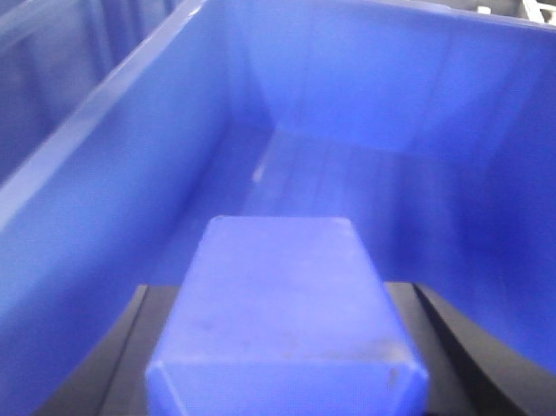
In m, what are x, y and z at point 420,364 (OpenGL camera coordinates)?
(0.022, -0.024, -0.069)

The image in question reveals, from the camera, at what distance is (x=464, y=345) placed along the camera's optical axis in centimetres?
8.3

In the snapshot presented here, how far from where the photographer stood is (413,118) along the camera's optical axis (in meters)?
0.487

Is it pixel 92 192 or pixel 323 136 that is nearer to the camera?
pixel 92 192

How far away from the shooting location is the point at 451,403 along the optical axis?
0.075 metres

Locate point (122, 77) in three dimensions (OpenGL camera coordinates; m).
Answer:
(-0.108, 0.091, -0.304)

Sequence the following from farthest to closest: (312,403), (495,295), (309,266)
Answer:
(495,295), (309,266), (312,403)

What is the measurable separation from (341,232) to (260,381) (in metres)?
0.046

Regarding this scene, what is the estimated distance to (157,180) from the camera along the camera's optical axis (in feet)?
1.183

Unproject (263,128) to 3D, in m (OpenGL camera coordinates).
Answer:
(-0.018, 0.096, -0.533)

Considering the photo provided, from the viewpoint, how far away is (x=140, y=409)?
0.233 feet

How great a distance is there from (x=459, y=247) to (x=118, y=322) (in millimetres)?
402

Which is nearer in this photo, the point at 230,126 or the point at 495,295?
the point at 495,295

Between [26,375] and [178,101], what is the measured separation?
22.7 cm

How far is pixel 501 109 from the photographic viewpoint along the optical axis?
45.8cm

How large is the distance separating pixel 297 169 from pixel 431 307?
406mm

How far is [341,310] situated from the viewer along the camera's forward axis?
3.10 inches

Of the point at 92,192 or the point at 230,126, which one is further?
the point at 230,126

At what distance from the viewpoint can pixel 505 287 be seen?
407mm

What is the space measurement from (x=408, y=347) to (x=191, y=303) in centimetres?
3.8

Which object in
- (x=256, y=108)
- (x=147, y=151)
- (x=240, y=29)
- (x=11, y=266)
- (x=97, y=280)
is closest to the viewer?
(x=11, y=266)

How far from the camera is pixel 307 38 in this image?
0.454 m
